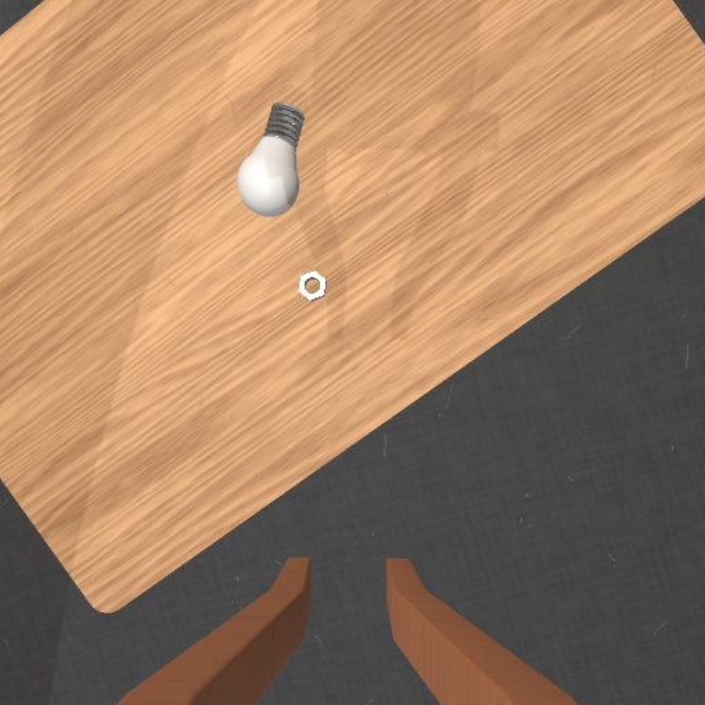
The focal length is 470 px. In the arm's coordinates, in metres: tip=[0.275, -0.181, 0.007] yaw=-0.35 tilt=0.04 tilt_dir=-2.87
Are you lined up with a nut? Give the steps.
Nut: at (308, 279)
Going straight down, the gripper lands at: (355, 492)
Gap right in the picture ≈ -0.025 m
Gap up in the picture ≈ 0.111 m
Picture right, in the arm's axes = (cos(yaw), sin(yaw)) = (cos(-0.35), sin(-0.35)) = (0.939, -0.343)
Picture up, in the arm's axes = (-sin(yaw), cos(yaw)) = (0.343, 0.939)
Move = gap right × picture right + gap up × picture up = -0.025 × (0.939, -0.343) + 0.111 × (0.343, 0.939) = (0.015, 0.113) m
New position = tip + move = (0.275, -0.181) + (0.015, 0.113) = (0.290, -0.068) m
Distance to move = √(0.015² + 0.113²) = 0.114 m
Lined up (within 0.02 m)? 0.114 ≥ 0.02, so no
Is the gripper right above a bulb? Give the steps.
Bulb: at (273, 164)
Going straight down, the gripper lands at: (355, 492)
Gap right in the picture ≈ -0.038 m
Gap up in the picture ≈ 0.160 m
Picture right, in the arm's axes = (cos(yaw), sin(yaw)) = (cos(-0.35), sin(-0.35)) = (0.939, -0.343)
Picture up, in the arm's axes = (-sin(yaw), cos(yaw)) = (0.343, 0.939)
Move = gap right × picture right + gap up × picture up = -0.038 × (0.939, -0.343) + 0.160 × (0.343, 0.939) = (0.019, 0.163) m
New position = tip + move = (0.275, -0.181) + (0.019, 0.163) = (0.294, -0.018) m
Distance to move = √(0.019² + 0.163²) = 0.164 m
Lined up (within 0.02 m)? 0.164 ≥ 0.02, so no
